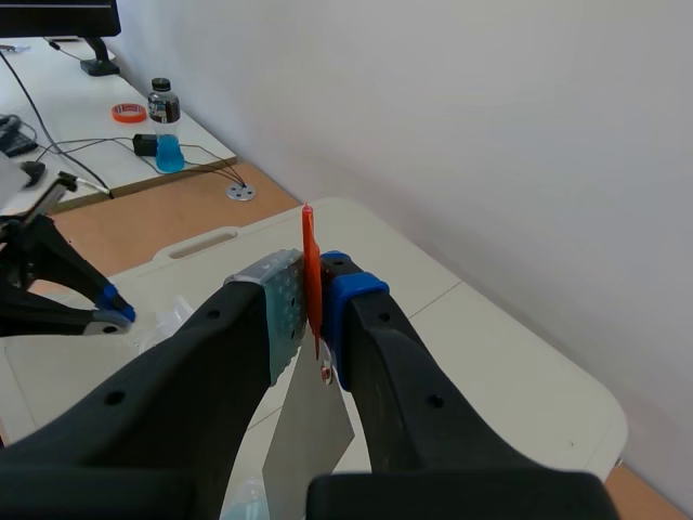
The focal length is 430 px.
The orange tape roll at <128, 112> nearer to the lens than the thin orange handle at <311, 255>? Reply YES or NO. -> NO
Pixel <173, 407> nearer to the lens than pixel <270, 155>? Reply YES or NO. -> YES
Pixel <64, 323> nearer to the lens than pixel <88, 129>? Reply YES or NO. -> YES
